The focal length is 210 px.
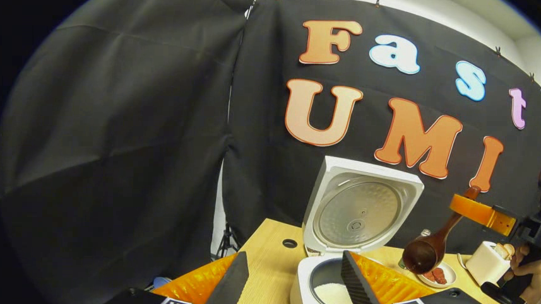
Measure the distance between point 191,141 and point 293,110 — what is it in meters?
0.46

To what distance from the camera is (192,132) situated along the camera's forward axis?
0.76 metres

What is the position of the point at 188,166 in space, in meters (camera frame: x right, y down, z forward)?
(-0.337, 0.061, 0.777)

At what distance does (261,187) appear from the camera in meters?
1.04

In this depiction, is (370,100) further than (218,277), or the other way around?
(370,100)

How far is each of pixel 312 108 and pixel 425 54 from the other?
2.067ft

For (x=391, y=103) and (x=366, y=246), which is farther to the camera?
(x=391, y=103)

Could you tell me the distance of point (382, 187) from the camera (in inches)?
13.02

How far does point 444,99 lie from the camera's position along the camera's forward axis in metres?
0.60

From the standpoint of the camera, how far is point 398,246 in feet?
2.33

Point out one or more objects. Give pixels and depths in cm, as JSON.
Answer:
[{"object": "dark wooden spoon", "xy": [427, 250], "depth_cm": 23.2}]

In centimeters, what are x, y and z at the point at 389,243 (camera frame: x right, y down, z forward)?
(55.1, 47.8, 72.7)

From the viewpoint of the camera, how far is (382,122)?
0.72 meters

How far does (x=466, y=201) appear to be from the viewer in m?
0.16

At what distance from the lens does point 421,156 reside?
0.66m

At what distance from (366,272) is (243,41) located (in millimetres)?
1092

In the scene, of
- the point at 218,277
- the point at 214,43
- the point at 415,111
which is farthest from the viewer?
the point at 214,43

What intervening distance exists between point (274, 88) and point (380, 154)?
0.57 metres
